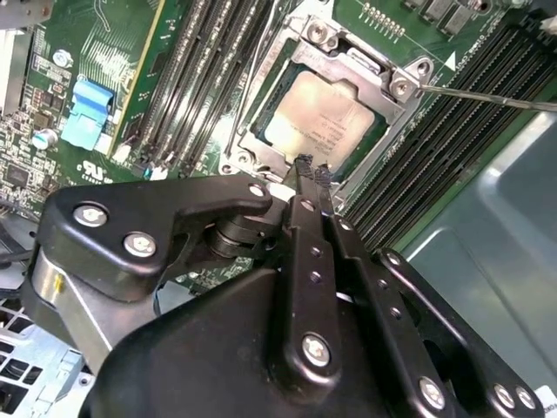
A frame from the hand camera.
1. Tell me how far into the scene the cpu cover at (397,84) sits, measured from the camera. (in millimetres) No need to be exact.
158 mm
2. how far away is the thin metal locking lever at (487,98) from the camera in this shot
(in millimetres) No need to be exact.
119 mm
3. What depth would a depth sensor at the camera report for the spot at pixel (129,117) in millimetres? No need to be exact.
151 mm
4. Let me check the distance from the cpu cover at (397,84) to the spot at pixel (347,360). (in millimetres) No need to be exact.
129 mm
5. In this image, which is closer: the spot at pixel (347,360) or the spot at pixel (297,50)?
The spot at pixel (347,360)
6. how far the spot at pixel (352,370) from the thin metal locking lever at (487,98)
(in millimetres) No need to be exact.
104 mm
